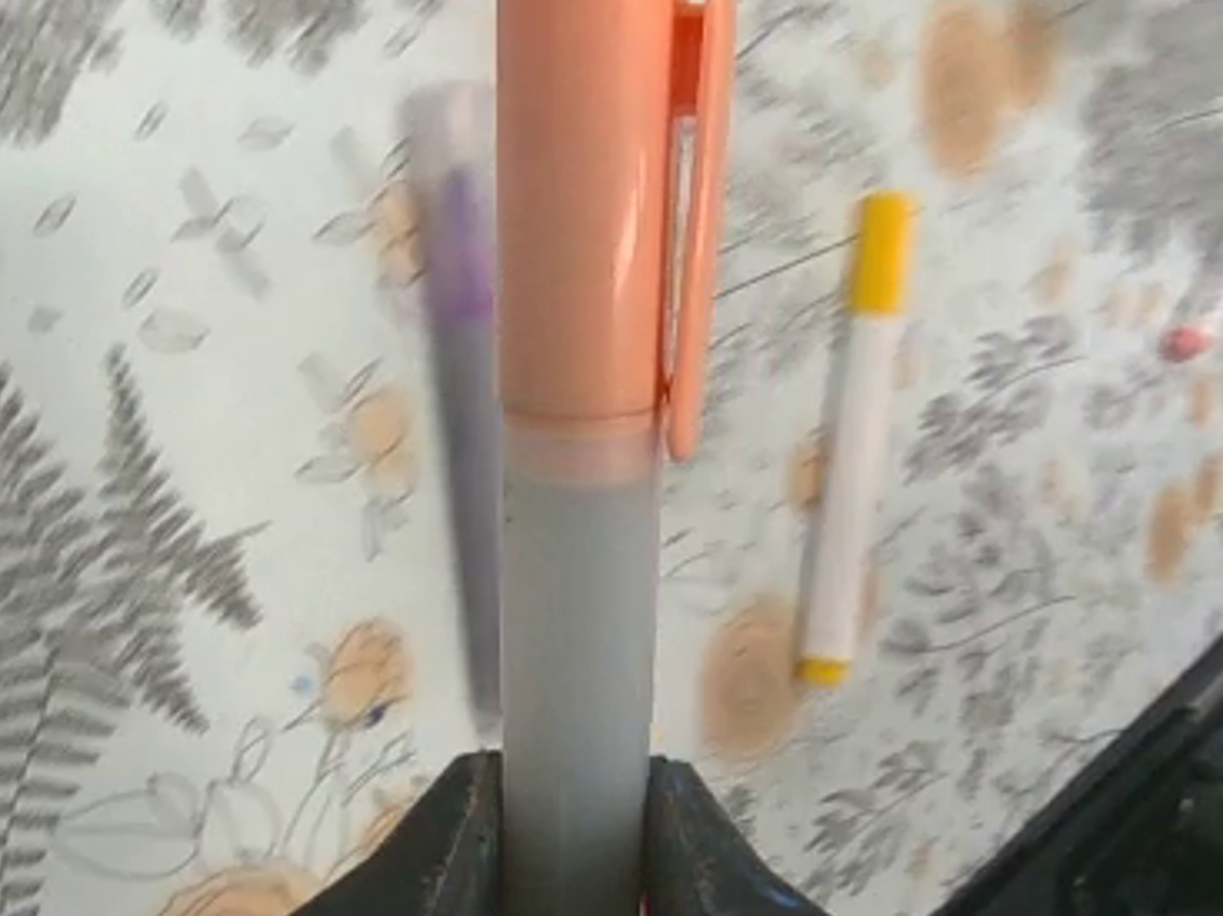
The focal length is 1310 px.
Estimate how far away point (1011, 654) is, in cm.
41.8
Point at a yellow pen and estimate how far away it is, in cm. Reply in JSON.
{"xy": [851, 434], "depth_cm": 33.3}
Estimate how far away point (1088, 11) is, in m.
0.40
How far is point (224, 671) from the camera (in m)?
0.21
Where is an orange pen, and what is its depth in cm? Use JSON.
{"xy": [574, 651], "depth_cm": 11.2}
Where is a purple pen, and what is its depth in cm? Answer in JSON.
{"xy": [451, 384], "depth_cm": 23.8}
